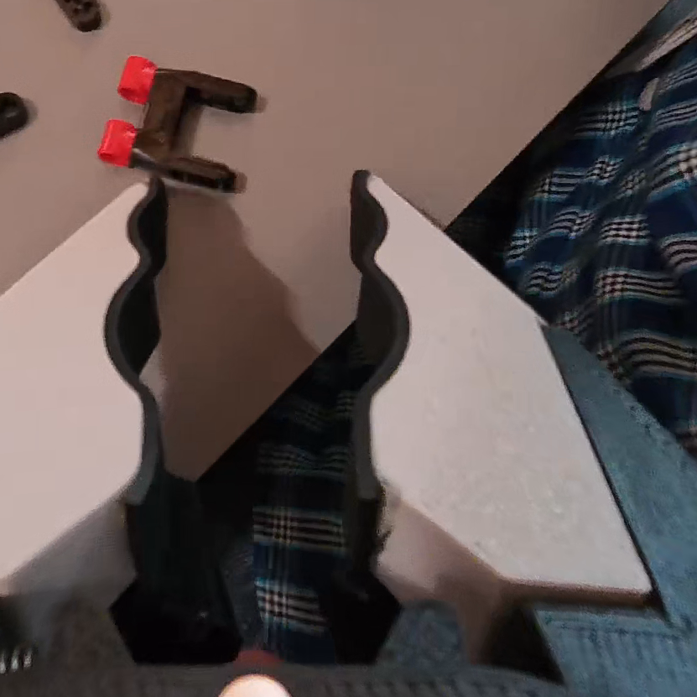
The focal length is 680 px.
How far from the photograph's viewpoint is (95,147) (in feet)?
0.476

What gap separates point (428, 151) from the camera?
162 millimetres

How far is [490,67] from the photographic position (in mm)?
168

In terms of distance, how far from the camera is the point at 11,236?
139 millimetres

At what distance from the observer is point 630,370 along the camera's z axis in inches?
5.30

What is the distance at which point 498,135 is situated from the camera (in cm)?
16.7

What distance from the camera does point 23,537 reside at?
0.215 ft

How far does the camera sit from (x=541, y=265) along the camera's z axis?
0.164 meters
